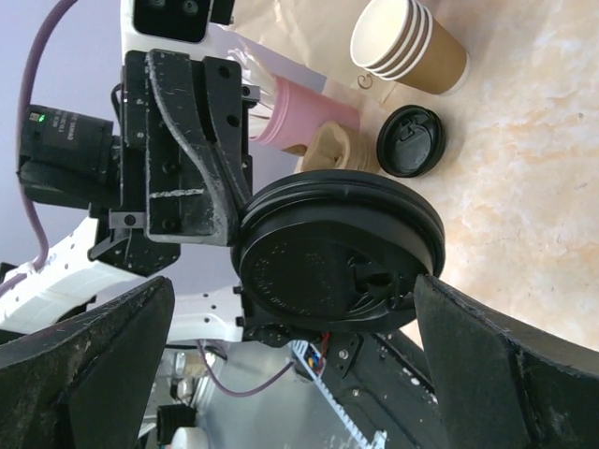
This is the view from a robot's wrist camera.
Question: Cutting away the image from the top down, is the black lid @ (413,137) gone before the cup?
(a) yes
(b) no
Answer: (b) no

Question: Which side edge of the frame is the black lid farthest from: left or right?
(a) right
(b) left
Answer: (b) left

Question: The black lid never gets reached by a sideways scan starting at the image centre if the scan goes which way, right or left?
(a) left
(b) right
Answer: (a) left

